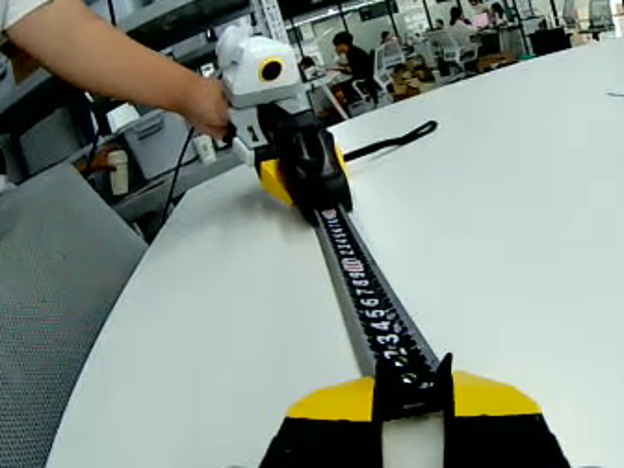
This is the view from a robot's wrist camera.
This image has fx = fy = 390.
Straight-line distance, the spot at pixel (379, 19) to the tape measure blade at pixel (372, 309): 227 inches.
The additional distance from the camera to the spot at pixel (101, 221), beyond the spot at pixel (431, 318), is 11 inches.
The camera is separated from the spot at pixel (461, 123) by 17 inches.
The spot at pixel (610, 305) lies at roughly 5 inches from the camera.
For the spot at pixel (442, 299) versus the spot at pixel (379, 19), closer to the camera is the spot at pixel (442, 299).
The real-world distance between the spot at pixel (431, 318) and the spot at pixel (610, 305) is approximately 3 inches.
The spot at pixel (546, 82) lies at roughly 19 inches from the camera.
The tape measure blade at pixel (372, 309) is at a depth of 7 inches.
